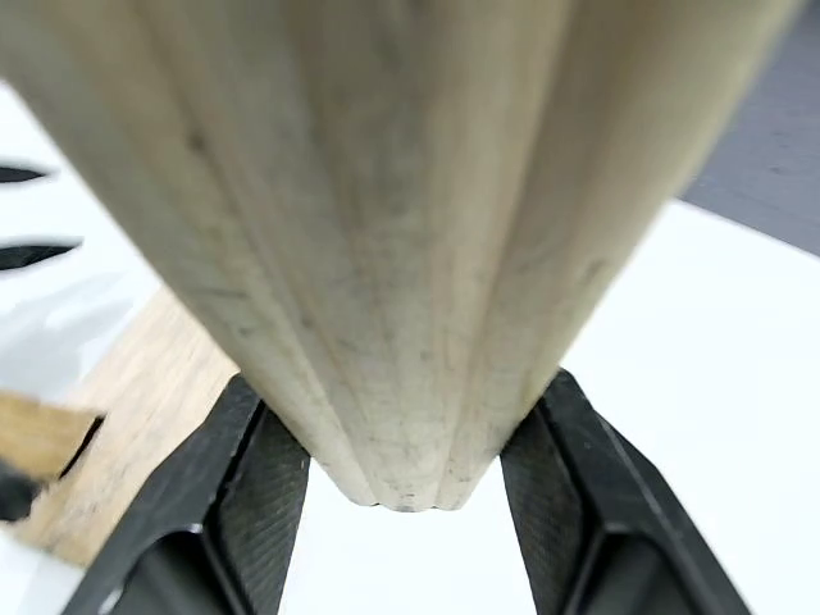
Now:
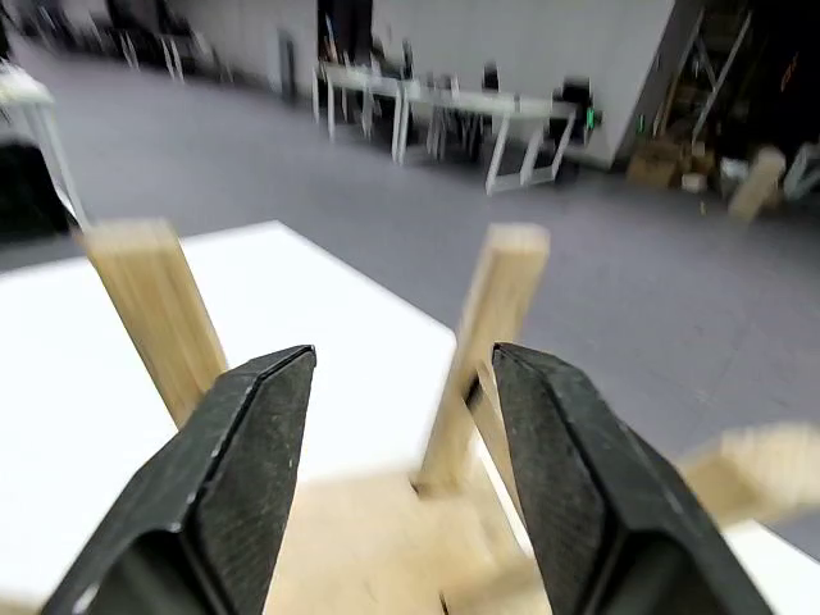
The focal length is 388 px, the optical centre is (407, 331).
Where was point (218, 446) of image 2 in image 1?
on the gripper
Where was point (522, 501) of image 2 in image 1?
on the gripper
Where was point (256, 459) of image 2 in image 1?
on the gripper
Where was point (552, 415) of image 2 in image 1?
on the gripper
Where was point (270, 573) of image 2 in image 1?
on the gripper
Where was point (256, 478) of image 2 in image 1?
on the gripper
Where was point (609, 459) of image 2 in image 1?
on the gripper
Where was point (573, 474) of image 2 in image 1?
on the gripper
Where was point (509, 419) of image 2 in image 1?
on the gripper
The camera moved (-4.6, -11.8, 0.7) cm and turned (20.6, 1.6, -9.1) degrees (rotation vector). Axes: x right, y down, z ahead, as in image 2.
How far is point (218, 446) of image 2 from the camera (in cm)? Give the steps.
Same point in image 1: it moves with the camera, so can't triangulate
Estimated depth ~ 5.9 cm
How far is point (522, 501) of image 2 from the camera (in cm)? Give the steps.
Same point in image 1: it moves with the camera, so can't triangulate
Estimated depth ~ 8.3 cm
